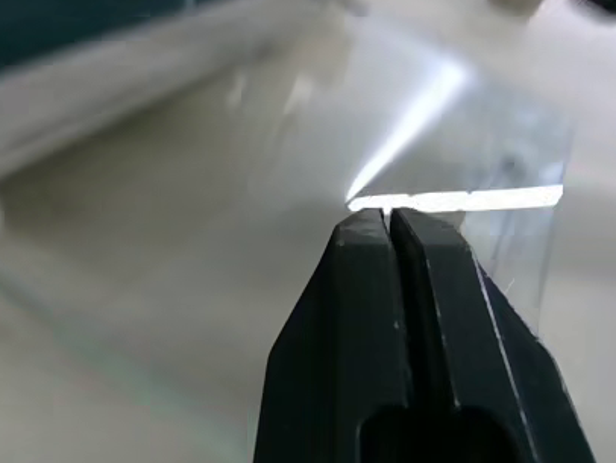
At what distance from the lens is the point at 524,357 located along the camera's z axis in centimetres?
6.3

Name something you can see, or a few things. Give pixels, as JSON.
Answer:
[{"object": "glass", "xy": [484, 134]}]

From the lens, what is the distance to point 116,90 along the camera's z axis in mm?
174

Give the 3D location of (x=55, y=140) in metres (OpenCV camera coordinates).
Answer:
(-0.066, -0.024, 0.158)

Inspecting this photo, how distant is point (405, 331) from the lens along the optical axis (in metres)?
0.065

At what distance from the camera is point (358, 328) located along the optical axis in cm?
6.5

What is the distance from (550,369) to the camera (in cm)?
6.3

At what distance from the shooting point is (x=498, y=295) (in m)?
0.069

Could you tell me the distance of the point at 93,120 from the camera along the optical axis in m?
0.167

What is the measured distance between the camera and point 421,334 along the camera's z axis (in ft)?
0.216

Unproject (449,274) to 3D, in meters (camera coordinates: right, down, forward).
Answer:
(0.017, 0.005, 0.070)
